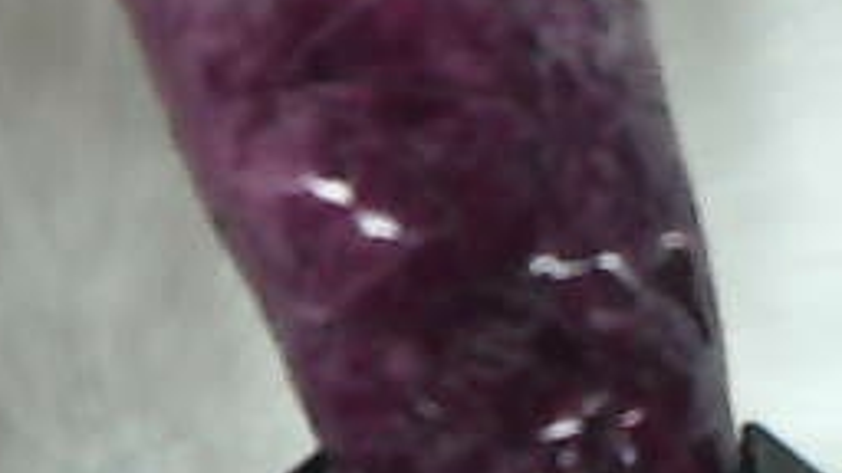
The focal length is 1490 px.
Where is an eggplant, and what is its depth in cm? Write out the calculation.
Location: (468, 339)
Opposite edges: (284, 351), (693, 205)
Apparent size = sqrt((693 - 284)^2 + (351 - 205)^2) = 434 px
Real size: about 3.0 cm
Depth = focal length * real size / apparent size = 1490 * 3.0 / 434 = 10.3 cm
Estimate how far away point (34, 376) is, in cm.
17.9
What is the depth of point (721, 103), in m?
0.200
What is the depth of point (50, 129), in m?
0.177
